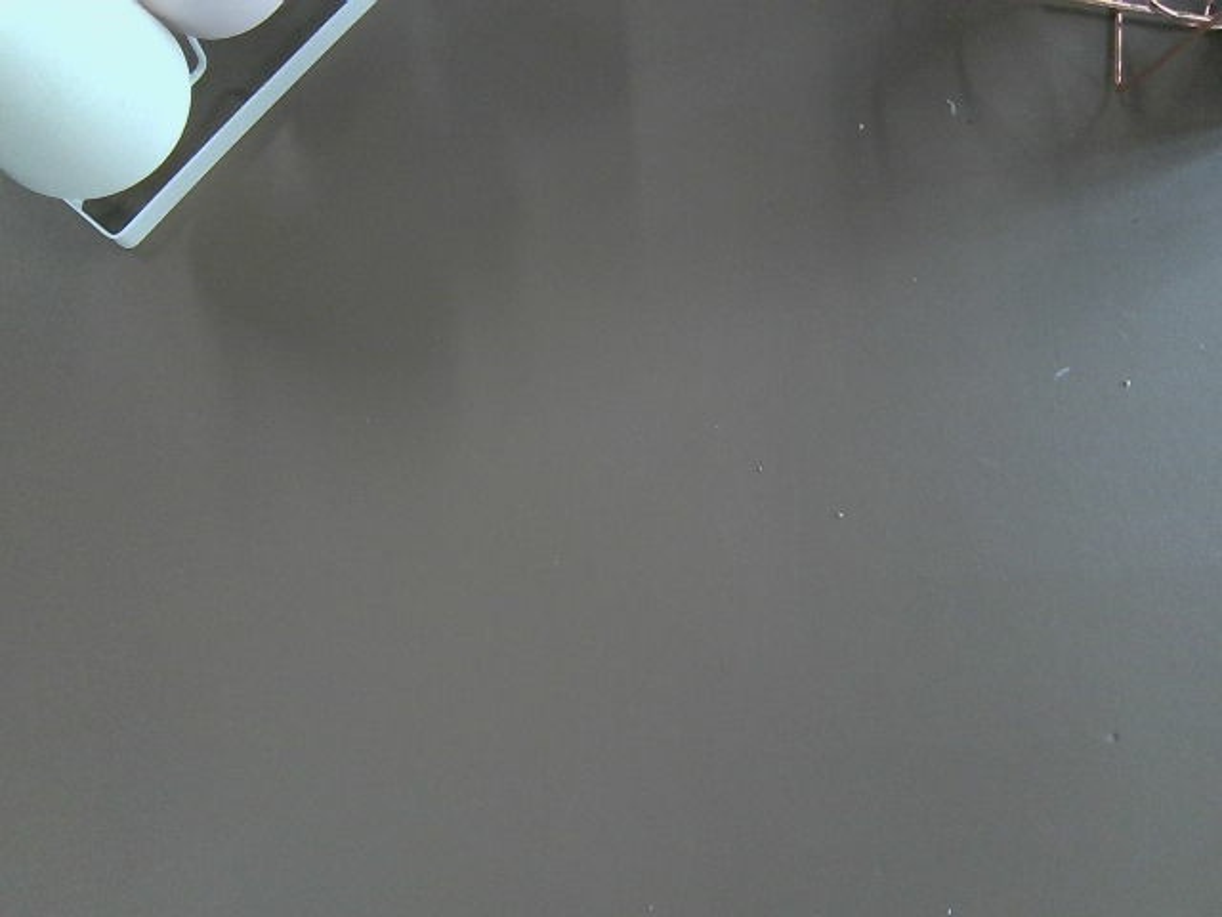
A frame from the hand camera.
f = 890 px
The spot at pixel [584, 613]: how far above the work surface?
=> 0 millimetres.
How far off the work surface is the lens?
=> 394 millimetres.
